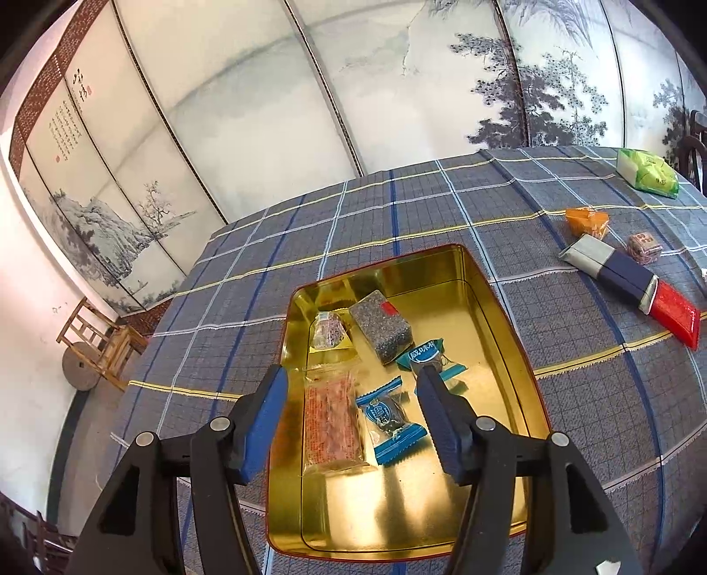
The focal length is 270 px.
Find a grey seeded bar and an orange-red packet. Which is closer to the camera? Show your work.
Grey seeded bar: pixel (382, 325), depth: about 22.4 cm
Orange-red packet: pixel (332, 420), depth: about 18.8 cm
Depths: 18.8 < 22.4
Answer: orange-red packet
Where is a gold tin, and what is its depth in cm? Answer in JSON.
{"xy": [499, 319], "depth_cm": 17.7}
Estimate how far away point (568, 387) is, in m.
0.151
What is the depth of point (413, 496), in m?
0.147
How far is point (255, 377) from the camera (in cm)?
26.7
